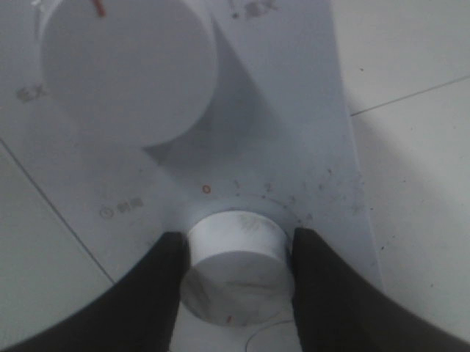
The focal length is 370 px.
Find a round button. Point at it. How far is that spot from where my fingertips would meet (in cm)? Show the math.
Where the fingertips would meet: at (235, 256), depth ≈ 12.0 cm
Round button: at (129, 66), depth ≈ 8.1 cm
Forward = object depth - fingertip depth = 8.1 - 12.0 = -3.9 cm
Right of the fingertips ≈ -2.3 cm
Down from the fingertips ≈ -5.2 cm
Distance = √(forward² + right² + down²) = √((-3.9)² + (-2.3)² + (-5.2)²) = 6.9 cm
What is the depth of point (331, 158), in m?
0.116
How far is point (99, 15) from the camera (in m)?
0.076
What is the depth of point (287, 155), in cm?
11.4
